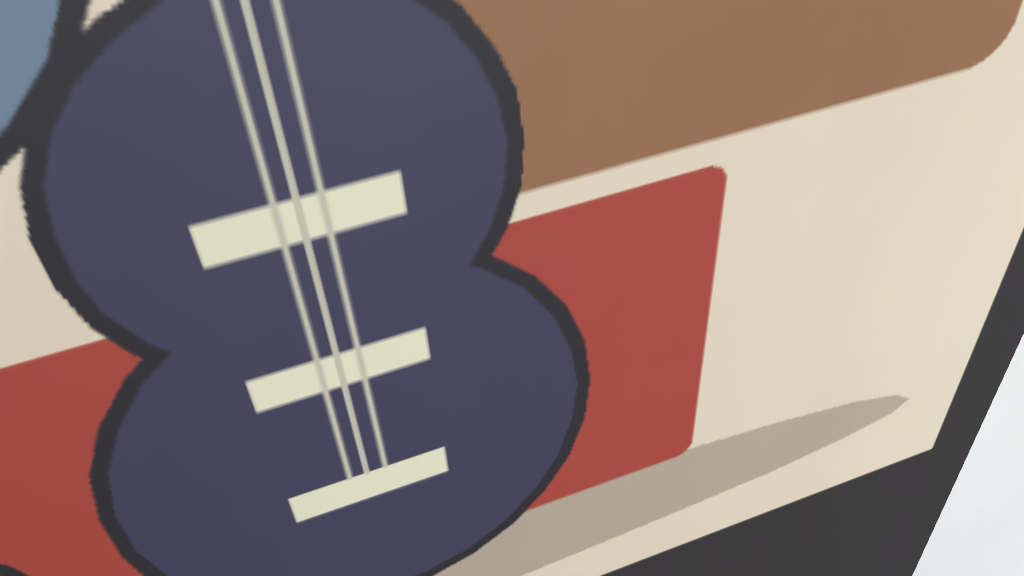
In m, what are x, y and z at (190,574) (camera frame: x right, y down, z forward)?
(-0.098, 0.088, 0.295)

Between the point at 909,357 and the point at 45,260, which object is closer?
the point at 45,260

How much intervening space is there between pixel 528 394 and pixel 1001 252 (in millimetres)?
182

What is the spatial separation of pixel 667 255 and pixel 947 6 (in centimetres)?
9.9

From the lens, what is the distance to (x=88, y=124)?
0.192 meters

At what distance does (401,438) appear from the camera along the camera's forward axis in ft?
0.952

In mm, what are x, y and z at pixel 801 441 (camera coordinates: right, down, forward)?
(114, 61, 382)

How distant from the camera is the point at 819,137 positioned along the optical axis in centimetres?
27.2

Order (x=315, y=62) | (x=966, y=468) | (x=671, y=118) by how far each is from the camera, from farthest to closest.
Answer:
1. (x=966, y=468)
2. (x=671, y=118)
3. (x=315, y=62)

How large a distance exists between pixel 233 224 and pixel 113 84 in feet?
0.139

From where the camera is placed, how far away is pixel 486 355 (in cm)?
28.0

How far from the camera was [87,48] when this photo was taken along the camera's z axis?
18.2 cm

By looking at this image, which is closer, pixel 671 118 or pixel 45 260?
pixel 45 260

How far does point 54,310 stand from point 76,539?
0.084 m

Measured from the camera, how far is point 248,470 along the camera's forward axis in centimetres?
27.5

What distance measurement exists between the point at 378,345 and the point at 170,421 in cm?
5.7

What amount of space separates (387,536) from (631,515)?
101 millimetres

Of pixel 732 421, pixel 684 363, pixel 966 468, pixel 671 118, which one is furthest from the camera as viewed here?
pixel 966 468

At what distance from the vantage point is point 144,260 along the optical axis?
0.217 meters

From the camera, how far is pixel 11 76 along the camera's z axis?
18.1 cm

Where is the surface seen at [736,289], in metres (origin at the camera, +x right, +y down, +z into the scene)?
(0.071, 0.000, 0.303)

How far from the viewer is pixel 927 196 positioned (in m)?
0.308

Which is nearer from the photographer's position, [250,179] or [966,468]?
[250,179]
